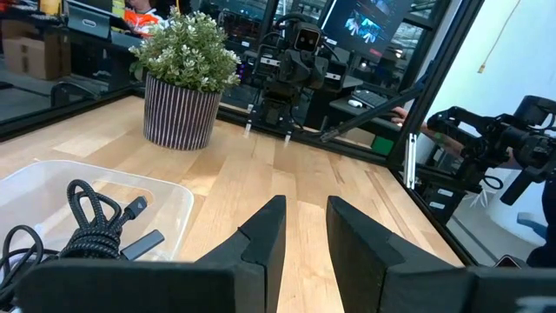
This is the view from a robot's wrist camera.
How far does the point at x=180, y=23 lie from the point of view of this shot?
45.0 centimeters, roughly.

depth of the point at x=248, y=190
It's 47.7 centimeters away.

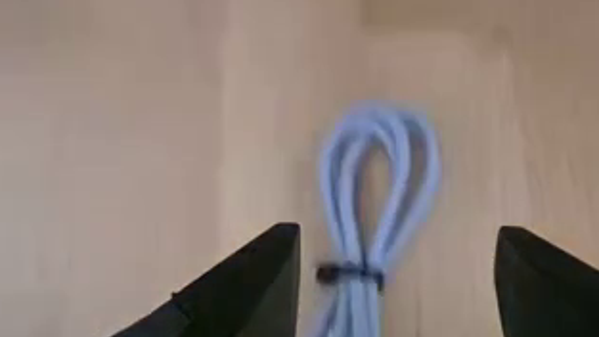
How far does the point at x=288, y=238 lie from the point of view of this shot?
9.9 centimeters, roughly.

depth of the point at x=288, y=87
It's 21.7 centimeters away.

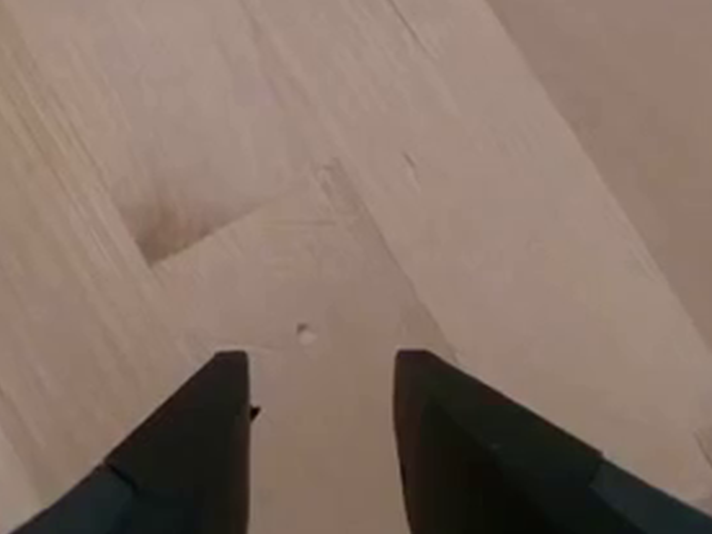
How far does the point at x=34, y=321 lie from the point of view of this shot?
18.2 centimeters, roughly.

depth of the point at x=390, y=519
It's 18.3 centimeters away.

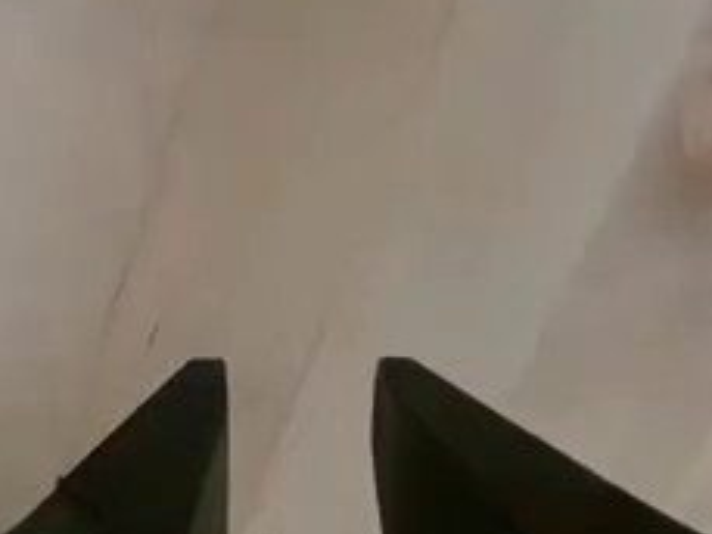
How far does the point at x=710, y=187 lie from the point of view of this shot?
23.2 centimeters, roughly.

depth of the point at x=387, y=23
It's 21.1 centimeters away.

